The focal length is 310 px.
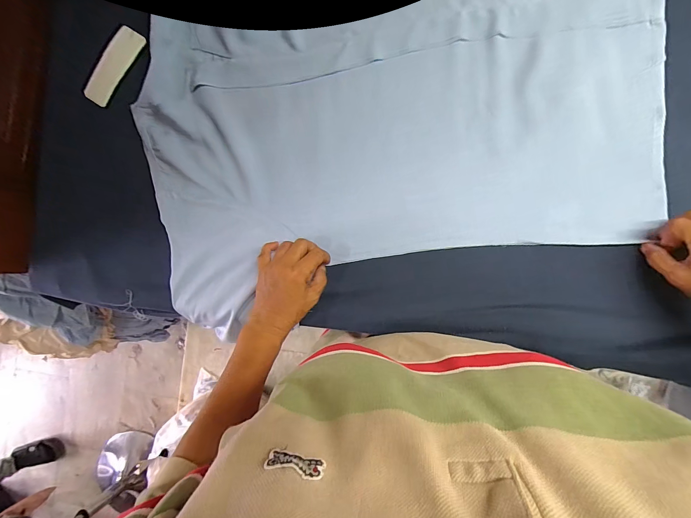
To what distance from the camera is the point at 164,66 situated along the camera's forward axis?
43.7 centimetres

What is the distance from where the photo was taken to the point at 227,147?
17.06 inches

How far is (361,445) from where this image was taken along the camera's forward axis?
0.579 feet

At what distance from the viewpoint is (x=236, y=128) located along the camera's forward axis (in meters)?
0.428

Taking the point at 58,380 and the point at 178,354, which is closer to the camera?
the point at 178,354

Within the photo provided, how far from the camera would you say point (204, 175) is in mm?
436

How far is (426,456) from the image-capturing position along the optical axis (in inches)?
6.27

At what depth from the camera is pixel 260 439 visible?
0.596ft

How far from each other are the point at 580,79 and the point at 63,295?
2.559 feet

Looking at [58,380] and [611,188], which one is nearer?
[611,188]

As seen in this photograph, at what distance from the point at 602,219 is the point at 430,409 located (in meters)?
0.332

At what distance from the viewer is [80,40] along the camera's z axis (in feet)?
1.512

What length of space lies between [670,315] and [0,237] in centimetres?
102.0

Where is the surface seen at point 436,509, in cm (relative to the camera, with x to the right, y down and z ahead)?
(4.0, 11.1, 13.6)

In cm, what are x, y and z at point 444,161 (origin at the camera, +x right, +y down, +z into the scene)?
(12.8, -12.6, 39.6)

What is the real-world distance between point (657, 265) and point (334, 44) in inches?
18.58

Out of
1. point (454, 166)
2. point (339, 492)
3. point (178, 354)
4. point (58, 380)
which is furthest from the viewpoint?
point (58, 380)

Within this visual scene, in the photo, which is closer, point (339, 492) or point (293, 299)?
point (339, 492)

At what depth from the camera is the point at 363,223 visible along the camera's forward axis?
414 millimetres

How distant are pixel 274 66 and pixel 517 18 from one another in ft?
1.044

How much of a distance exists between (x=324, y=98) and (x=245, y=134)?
120 millimetres

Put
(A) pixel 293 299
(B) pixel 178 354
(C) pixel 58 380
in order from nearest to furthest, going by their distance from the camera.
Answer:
(A) pixel 293 299 → (B) pixel 178 354 → (C) pixel 58 380

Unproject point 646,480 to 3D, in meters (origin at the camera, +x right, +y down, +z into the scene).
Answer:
(0.145, 0.107, 0.148)
